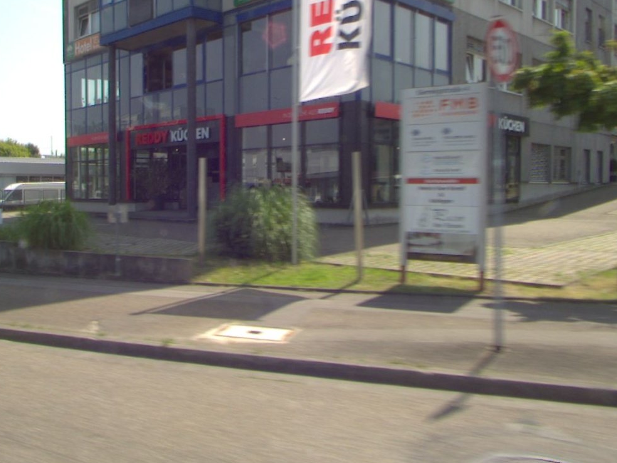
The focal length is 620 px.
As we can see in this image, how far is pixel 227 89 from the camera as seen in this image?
2242 centimetres

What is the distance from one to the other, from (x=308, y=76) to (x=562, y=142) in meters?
23.3

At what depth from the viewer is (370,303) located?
8498mm

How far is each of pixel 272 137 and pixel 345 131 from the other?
10.5 feet

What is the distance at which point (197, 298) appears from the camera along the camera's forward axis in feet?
28.5

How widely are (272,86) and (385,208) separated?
5505 mm

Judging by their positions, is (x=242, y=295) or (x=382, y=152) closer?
(x=242, y=295)

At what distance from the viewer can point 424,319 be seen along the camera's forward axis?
7506mm

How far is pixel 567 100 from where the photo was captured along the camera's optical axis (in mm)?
9191

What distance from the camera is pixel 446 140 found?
9428mm

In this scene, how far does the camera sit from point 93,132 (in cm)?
2845

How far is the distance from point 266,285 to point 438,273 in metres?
3.01

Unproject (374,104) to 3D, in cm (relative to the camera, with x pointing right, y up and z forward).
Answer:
(195, 377, 1937)

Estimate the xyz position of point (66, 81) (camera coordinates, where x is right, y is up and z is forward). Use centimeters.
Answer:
(-1249, 742, 3007)

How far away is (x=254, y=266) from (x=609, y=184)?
1223 inches

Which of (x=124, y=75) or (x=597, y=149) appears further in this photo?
(x=597, y=149)

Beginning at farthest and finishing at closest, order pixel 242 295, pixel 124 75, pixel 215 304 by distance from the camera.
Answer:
pixel 124 75 → pixel 242 295 → pixel 215 304

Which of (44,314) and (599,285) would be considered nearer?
(44,314)

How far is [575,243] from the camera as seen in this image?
15.3 m

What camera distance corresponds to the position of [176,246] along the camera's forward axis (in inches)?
565

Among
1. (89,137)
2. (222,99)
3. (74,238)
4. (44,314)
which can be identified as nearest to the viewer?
(44,314)

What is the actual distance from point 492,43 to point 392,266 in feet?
20.7

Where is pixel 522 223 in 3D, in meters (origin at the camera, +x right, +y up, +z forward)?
(6.84, 0.28, 21.44)
